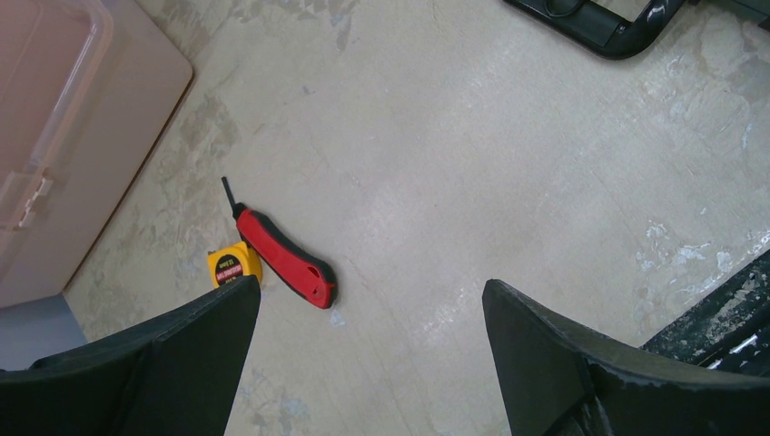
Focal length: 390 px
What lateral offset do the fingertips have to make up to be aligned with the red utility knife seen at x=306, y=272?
It comes to 73mm left.
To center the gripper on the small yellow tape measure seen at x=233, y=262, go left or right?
The small yellow tape measure seen at x=233, y=262? left.
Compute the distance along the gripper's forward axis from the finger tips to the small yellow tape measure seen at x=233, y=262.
162mm along the approach axis.
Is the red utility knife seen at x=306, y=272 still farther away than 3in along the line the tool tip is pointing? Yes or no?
Yes
